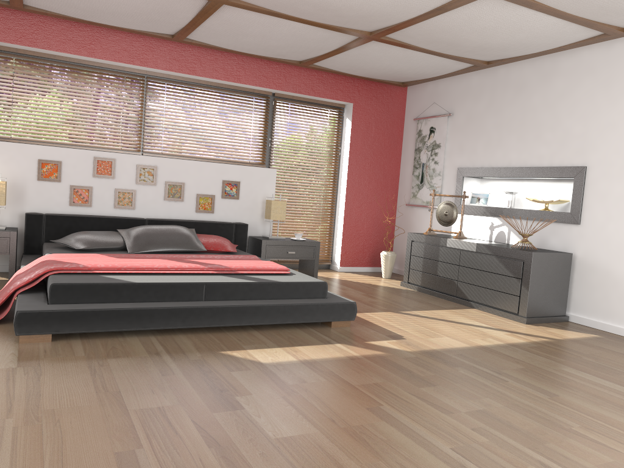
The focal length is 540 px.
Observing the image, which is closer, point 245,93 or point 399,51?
point 399,51

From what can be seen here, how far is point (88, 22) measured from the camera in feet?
16.4

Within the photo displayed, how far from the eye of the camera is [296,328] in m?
3.77

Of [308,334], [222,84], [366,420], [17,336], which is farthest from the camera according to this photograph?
[222,84]

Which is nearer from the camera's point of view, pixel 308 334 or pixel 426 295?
pixel 308 334

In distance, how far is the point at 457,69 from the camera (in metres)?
5.72

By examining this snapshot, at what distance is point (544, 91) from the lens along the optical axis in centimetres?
513

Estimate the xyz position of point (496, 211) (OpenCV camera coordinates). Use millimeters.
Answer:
(1904, -236, 5581)

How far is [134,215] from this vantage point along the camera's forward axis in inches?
217

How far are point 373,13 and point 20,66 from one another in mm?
3479

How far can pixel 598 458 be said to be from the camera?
2.11 m

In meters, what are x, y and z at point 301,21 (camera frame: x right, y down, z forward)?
(-0.09, -1.76, 4.47)

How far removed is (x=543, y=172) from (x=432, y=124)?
178cm

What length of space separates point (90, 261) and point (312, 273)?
281 centimetres

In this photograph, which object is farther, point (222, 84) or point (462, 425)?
point (222, 84)

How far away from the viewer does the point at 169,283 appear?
11.3 feet

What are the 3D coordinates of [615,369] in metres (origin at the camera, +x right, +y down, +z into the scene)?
(1.89, 0.85, 3.37)

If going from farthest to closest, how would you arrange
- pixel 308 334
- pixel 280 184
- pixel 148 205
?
1. pixel 280 184
2. pixel 148 205
3. pixel 308 334

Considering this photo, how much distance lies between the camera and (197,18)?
182 inches

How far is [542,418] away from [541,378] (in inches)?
25.7

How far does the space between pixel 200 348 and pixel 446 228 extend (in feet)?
12.8

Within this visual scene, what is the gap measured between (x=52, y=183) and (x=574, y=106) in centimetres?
488

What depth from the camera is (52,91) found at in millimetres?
5314
